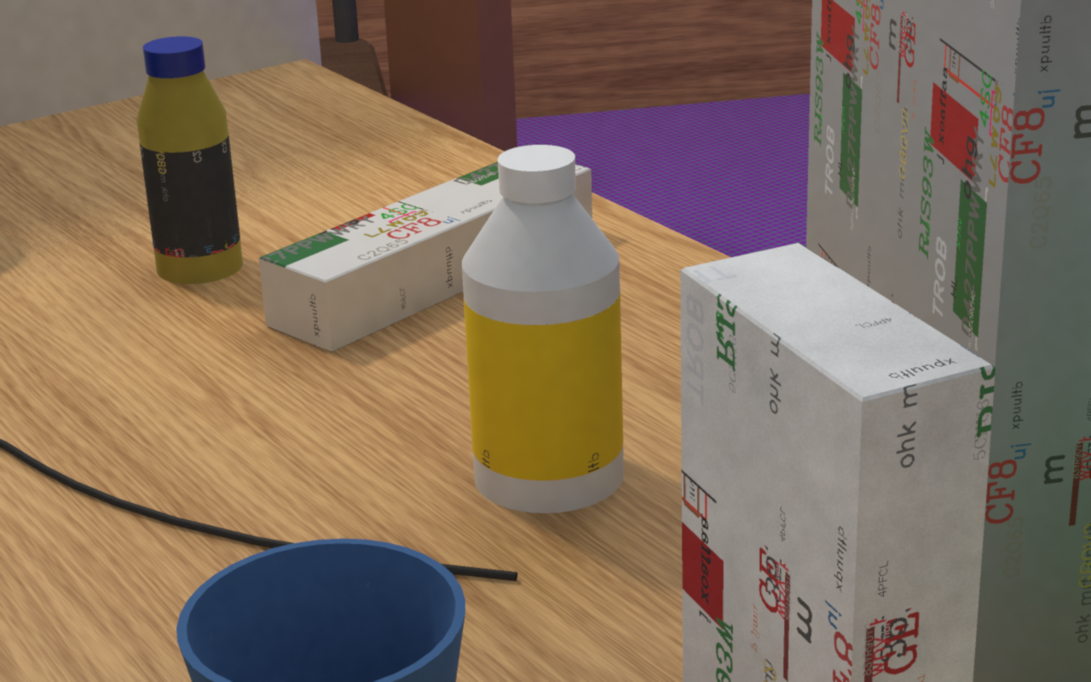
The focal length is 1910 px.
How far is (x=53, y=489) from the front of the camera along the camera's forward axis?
0.802 meters

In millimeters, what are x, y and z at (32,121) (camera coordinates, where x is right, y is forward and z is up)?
(-336, 1251, 144)

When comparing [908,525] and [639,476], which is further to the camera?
[639,476]

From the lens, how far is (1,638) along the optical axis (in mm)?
702

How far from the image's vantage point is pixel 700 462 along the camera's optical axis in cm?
55.3

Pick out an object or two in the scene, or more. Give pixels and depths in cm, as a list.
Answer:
- bottle (543, 343): 73.7 cm

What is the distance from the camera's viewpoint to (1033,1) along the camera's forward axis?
1.747ft

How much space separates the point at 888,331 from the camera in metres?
0.495

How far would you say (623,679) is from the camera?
66.4 centimetres

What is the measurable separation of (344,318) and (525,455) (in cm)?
18.6

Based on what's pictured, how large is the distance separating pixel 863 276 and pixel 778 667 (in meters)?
0.205

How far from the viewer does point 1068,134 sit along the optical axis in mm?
552

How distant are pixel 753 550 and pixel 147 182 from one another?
1.773 ft

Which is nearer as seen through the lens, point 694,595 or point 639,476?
point 694,595

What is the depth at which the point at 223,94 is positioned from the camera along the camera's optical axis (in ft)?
4.230

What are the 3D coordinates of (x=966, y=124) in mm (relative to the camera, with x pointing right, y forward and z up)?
(129, 581, 66)

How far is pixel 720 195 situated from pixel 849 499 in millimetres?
2578

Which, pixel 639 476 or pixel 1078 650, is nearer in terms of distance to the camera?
pixel 1078 650
